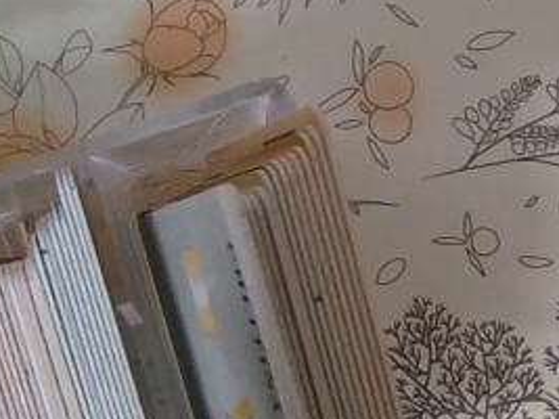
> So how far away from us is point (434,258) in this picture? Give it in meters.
From the lens, point (434,258) is about 0.164 m away.
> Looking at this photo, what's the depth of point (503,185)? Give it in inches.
From the lens, point (503,185) is about 6.2 in away.
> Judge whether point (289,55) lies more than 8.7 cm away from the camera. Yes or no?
yes
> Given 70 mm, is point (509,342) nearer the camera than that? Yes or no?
no
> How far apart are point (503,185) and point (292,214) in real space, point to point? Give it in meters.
The distance from point (503,185) to point (292,214) is 0.077 m.
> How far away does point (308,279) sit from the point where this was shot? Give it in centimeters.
The distance between the lens and point (308,279) is 9.5 cm.
